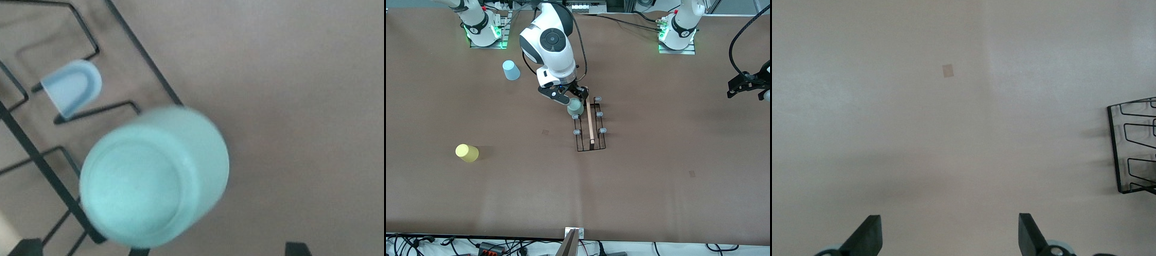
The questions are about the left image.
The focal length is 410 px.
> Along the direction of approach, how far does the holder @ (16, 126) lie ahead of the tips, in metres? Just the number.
0.18
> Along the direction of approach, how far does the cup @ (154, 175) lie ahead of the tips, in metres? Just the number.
0.06
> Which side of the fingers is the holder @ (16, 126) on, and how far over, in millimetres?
left: 136
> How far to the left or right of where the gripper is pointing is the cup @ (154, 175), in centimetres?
left: 1
